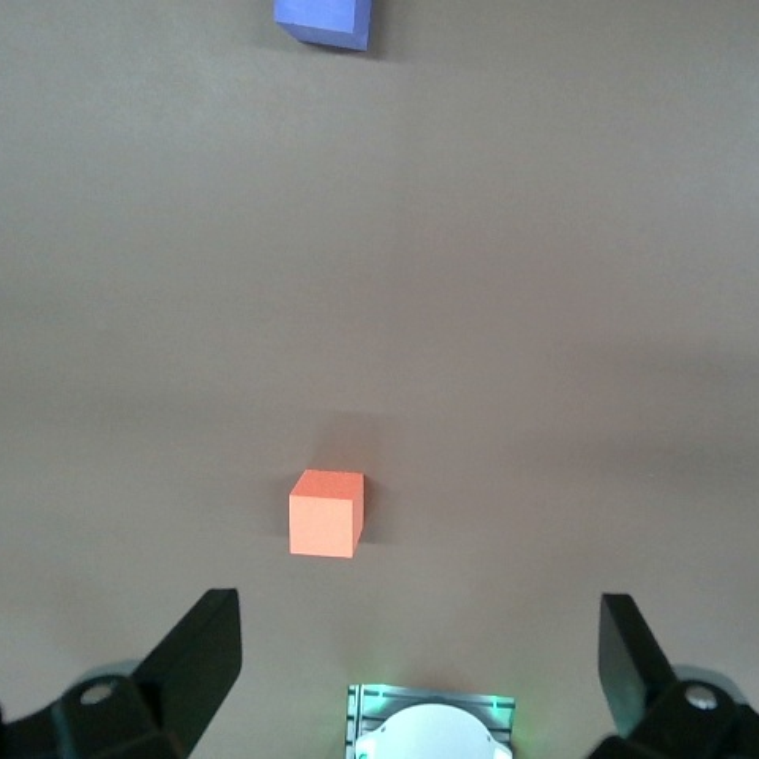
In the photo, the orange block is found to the left of the gripper.
